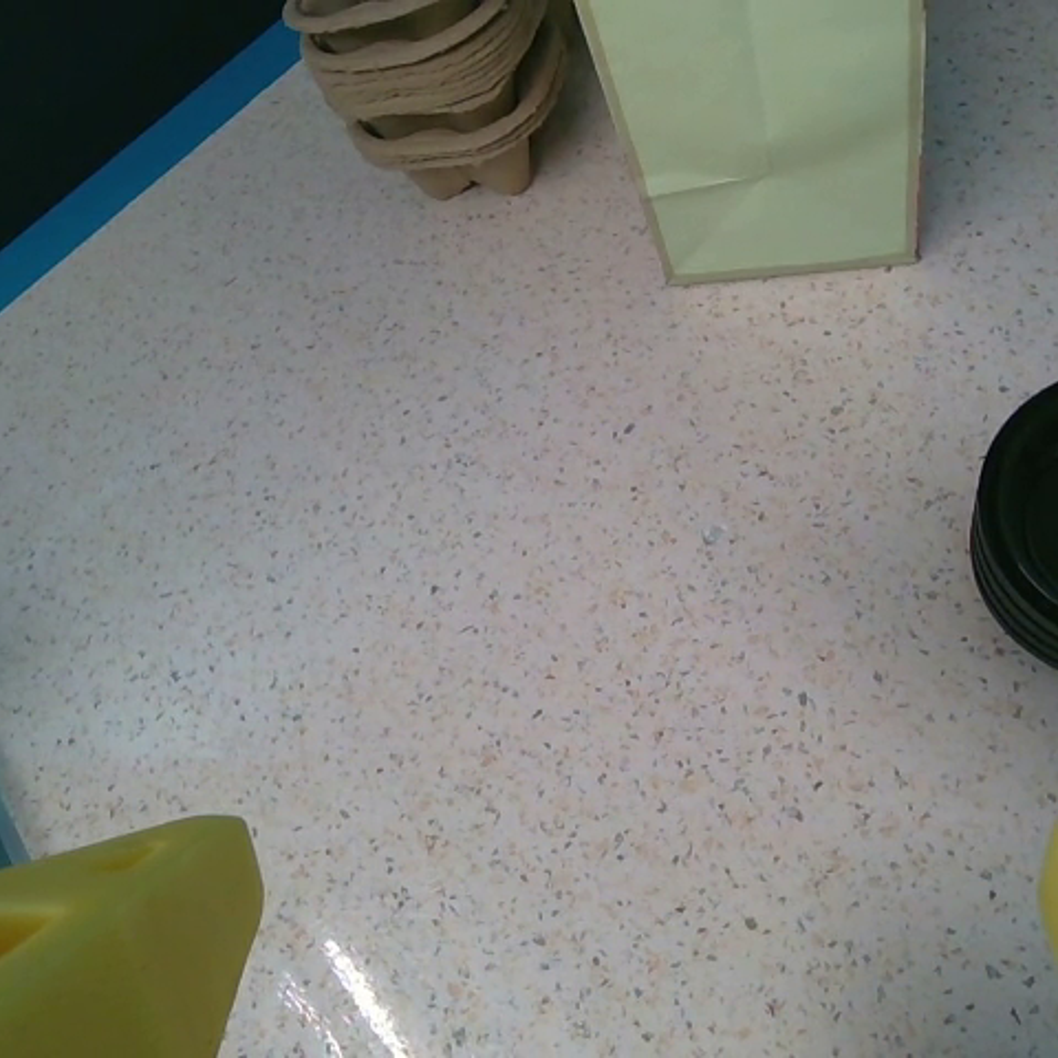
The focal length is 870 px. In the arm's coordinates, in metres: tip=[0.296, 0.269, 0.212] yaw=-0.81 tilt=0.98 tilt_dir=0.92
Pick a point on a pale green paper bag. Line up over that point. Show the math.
Pale green paper bag: pixel (770, 120)
Where the gripper would land: (797, 951)
Gap right in the picture ~ 0.023 m, after correcting for the viewing angle (in raw pixels, the point is left of the landing spot)
Gap up in the picture ~ 0.267 m
Picture right, in the arm's axes = (cos(yaw), sin(yaw)) = (cos(-0.81), sin(-0.81)) = (0.689, -0.724)
Picture up, in the arm's axes = (-sin(yaw), cos(yaw)) = (0.724, 0.689)
Move = gap right * picture right + gap up * picture up = 0.023 * (0.689, -0.724) + 0.267 * (0.724, 0.689) = (0.209, 0.167) m
New position = tip + move = (0.296, 0.269) + (0.209, 0.167) = (0.505, 0.436) m
Length of the move = sqrt(0.209**2 + 0.167**2) = 0.268 m
Lined up before moving (within 0.02 m)? 0.268 >= 0.02, so no
